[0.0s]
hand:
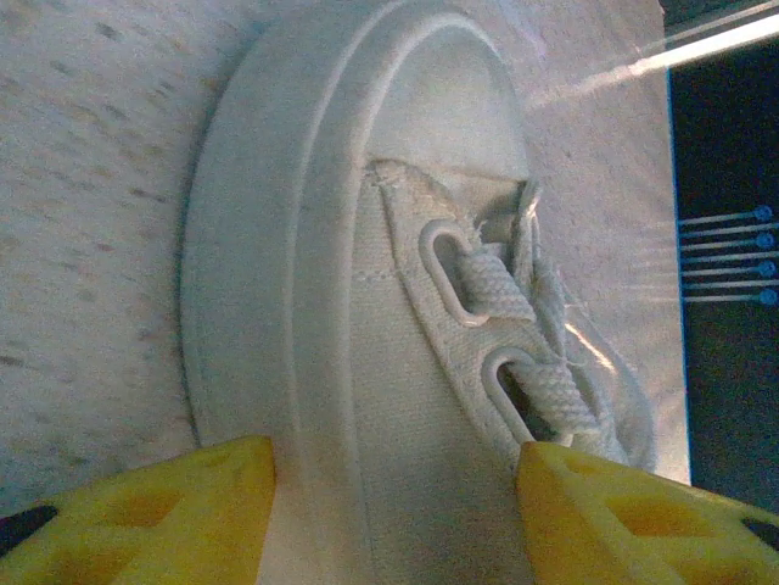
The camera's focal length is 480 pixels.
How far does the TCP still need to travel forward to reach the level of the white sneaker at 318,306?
1.3 centimetres
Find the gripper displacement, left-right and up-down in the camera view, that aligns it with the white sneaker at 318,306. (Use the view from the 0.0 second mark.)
1.5 centimetres to the left, 2.9 centimetres up
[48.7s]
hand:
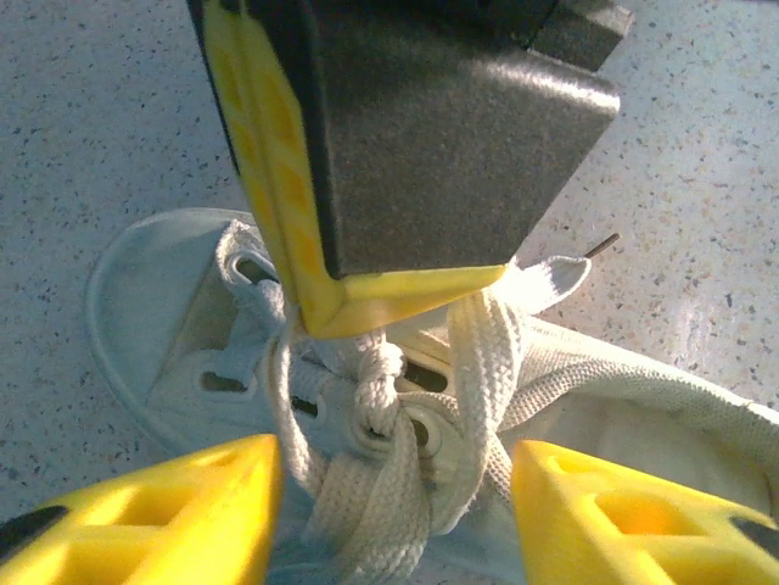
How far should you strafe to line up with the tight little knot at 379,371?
0.4 centimetres to the left
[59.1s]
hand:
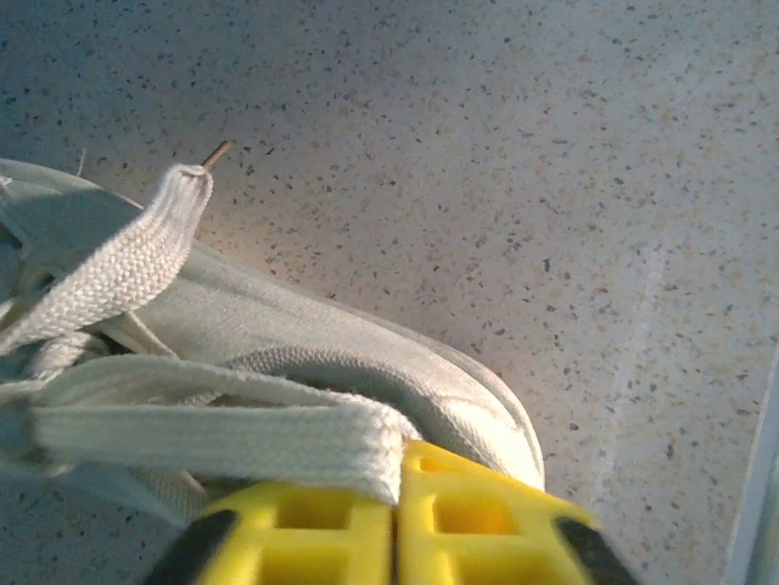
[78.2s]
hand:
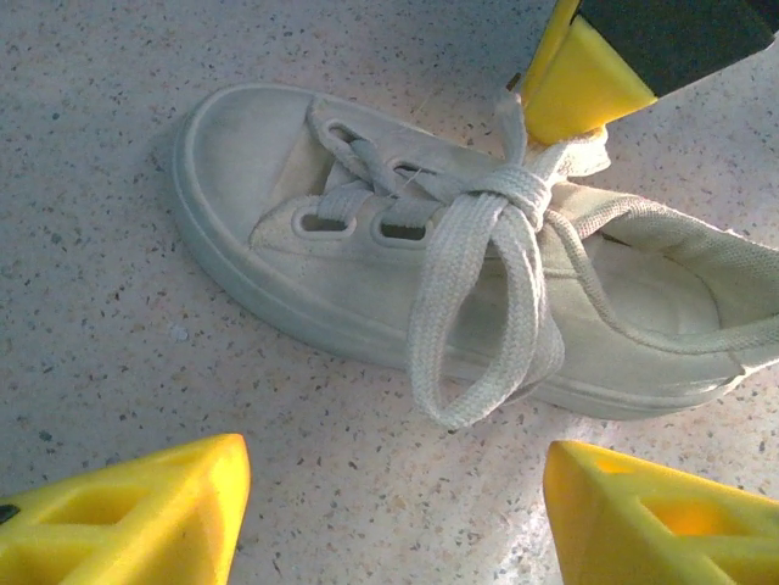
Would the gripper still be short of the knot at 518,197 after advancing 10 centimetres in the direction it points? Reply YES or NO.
NO
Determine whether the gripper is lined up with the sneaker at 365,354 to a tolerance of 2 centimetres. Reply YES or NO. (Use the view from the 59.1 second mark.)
YES
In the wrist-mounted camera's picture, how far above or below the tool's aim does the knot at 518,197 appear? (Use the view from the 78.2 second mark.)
3.6 centimetres up
